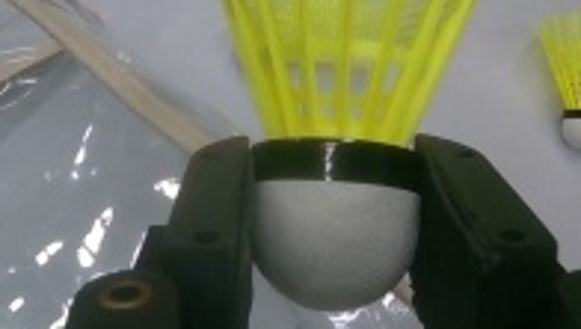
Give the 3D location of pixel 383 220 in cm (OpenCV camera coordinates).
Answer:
(1.3, 0.8, 9.4)

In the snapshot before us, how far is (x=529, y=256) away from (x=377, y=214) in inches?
0.93

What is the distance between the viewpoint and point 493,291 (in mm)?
77

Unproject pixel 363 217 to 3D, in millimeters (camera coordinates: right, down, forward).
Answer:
(10, 8, 93)

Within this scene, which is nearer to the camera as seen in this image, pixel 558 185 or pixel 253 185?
pixel 253 185

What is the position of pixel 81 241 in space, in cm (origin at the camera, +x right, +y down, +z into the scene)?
(-11.0, 4.1, 33.7)

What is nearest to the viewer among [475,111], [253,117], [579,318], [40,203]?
[579,318]

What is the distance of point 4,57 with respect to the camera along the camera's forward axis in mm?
354

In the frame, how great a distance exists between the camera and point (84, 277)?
332mm

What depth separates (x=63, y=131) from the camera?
1.158 ft

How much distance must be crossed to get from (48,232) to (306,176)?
0.275 meters

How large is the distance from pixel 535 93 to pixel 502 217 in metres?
0.372

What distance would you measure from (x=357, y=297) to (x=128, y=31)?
12.69 inches

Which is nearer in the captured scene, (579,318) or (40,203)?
(579,318)

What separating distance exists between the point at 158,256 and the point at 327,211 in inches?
1.07

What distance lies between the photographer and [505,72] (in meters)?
0.426

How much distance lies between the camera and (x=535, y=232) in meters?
0.079

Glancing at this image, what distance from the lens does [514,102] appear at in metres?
0.420

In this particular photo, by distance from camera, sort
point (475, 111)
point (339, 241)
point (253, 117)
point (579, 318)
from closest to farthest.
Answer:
1. point (579, 318)
2. point (339, 241)
3. point (253, 117)
4. point (475, 111)

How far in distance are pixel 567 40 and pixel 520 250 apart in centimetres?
36.0

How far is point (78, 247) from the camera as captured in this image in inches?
13.21

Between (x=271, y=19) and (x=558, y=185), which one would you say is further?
(x=558, y=185)

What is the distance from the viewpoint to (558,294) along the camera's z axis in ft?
0.240
